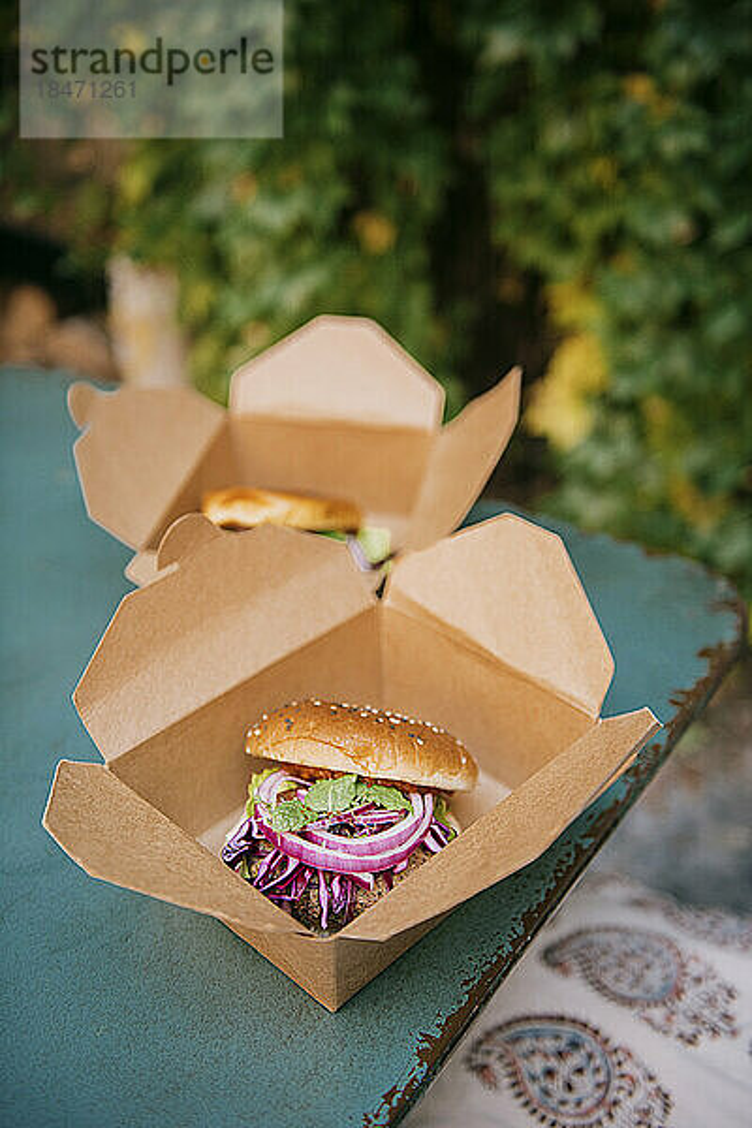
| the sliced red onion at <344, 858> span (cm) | 6.8 |
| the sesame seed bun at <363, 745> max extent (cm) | 10.8 |
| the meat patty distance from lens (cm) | 60.1 |
